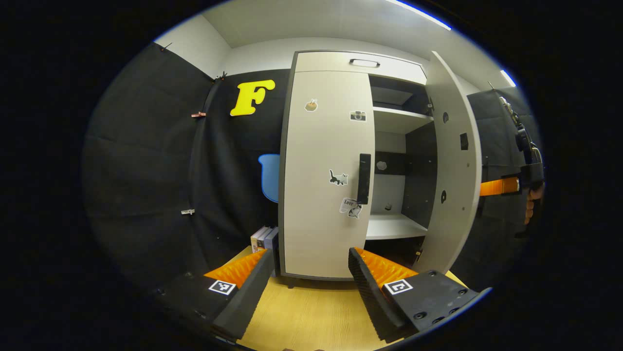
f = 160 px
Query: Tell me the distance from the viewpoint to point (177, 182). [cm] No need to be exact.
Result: 66
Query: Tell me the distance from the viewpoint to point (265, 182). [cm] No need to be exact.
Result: 89
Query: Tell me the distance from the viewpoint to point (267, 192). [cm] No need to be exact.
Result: 89
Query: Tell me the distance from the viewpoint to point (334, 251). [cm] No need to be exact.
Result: 44
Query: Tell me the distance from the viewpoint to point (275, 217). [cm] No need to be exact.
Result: 90
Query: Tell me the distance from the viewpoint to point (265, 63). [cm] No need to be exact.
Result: 90
